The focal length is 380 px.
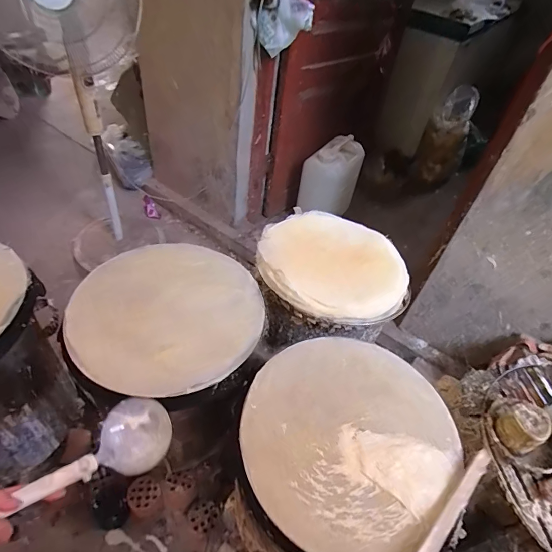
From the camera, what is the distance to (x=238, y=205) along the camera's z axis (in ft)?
6.663

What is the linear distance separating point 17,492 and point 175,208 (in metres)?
1.941

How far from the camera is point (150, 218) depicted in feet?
7.763

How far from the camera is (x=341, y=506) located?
57.5 centimetres

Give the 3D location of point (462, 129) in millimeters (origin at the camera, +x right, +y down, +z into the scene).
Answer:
(1234, -966, 2513)

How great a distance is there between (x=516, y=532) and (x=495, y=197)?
0.903 metres

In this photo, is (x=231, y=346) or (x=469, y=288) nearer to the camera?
(x=231, y=346)

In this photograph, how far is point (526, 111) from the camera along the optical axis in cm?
104.1

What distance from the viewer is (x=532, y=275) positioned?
1.274 metres

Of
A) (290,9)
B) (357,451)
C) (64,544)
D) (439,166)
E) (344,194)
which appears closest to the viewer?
(357,451)

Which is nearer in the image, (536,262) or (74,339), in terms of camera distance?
(74,339)

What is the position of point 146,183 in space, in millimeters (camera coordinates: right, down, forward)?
(-820, -584, 2415)

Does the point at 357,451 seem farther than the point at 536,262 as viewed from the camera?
No

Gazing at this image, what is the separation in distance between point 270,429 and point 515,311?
1.150 meters

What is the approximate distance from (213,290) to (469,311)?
3.597 ft

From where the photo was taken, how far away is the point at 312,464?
60.8cm

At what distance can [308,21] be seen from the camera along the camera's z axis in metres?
1.441

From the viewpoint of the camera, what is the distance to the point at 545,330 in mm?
1335

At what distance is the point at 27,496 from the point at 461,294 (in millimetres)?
1437

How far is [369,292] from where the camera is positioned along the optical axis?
0.934m

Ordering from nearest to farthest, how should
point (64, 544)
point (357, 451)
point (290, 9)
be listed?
point (357, 451) < point (64, 544) < point (290, 9)

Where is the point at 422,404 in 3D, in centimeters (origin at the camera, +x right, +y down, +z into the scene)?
(26.9, 23.5, 69.7)

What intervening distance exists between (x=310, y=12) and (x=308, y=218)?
872mm
